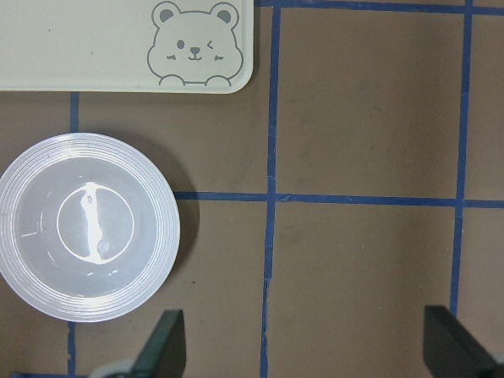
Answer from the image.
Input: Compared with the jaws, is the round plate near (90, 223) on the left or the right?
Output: Left.
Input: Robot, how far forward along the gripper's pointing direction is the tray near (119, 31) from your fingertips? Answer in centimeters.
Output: Roughly 33.3 cm.
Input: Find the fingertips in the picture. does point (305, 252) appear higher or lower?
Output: Higher.
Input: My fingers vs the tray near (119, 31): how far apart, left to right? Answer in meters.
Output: Left by 0.198 m.
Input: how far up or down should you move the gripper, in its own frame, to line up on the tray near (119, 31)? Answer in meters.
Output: Up by 0.202 m.
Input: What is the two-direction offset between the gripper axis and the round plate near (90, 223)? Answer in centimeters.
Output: Left by 23.8 cm, then down by 3.2 cm.
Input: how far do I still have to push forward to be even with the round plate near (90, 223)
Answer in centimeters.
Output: Roughly 32.3 cm.
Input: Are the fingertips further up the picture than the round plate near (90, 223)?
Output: No.
